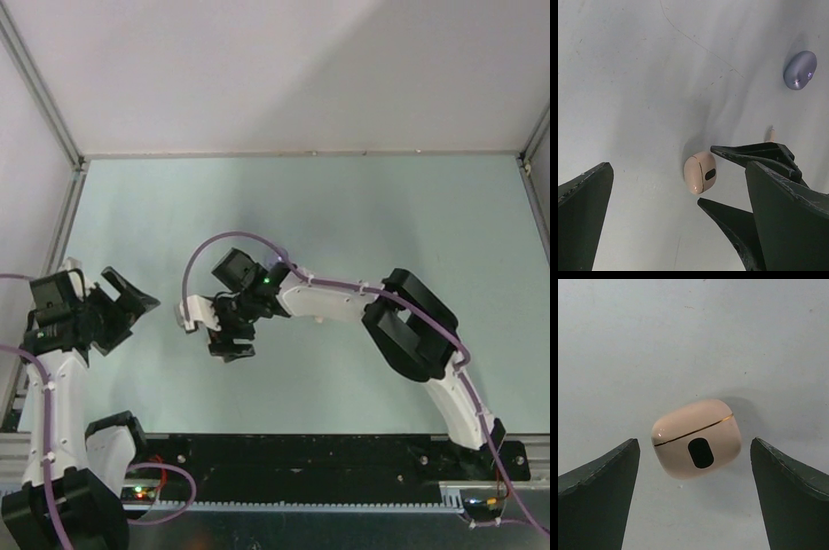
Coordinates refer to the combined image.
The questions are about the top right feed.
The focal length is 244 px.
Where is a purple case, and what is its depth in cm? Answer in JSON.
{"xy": [800, 69], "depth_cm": 36.5}
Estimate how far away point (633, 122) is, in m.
0.249
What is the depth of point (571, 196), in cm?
10.0
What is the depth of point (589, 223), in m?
0.119
